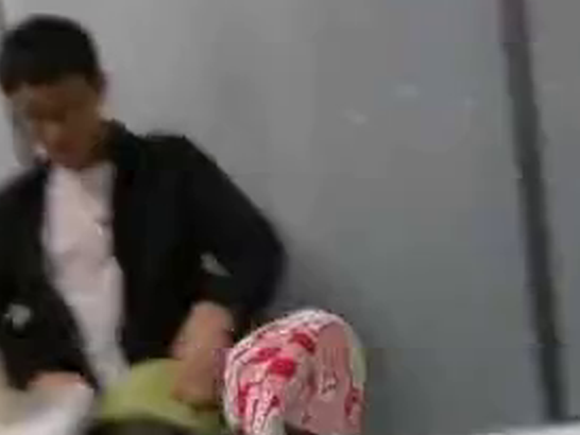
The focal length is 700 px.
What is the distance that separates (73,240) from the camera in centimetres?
107.5

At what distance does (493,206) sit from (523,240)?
11.9 centimetres

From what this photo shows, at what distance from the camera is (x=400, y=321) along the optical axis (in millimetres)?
1885

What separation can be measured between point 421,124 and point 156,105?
0.667 meters

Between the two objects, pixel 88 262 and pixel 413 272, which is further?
pixel 413 272

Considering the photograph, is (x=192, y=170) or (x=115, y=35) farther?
(x=115, y=35)

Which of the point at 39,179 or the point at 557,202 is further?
the point at 557,202

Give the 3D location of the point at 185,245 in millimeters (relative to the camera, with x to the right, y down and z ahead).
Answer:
(-166, 44, 1094)

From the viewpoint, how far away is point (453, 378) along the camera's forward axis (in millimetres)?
1913

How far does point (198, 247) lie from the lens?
1.107m

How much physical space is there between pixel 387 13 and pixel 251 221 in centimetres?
87.7

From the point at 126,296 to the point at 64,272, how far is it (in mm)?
106

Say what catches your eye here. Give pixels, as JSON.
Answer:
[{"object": "shirt", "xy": [294, 372]}]

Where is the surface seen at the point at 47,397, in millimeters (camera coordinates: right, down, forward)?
(-312, 232, 861)

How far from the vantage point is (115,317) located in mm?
1084

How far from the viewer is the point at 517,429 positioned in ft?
6.361

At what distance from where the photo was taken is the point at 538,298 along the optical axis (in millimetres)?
1871

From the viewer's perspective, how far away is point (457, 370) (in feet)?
6.270
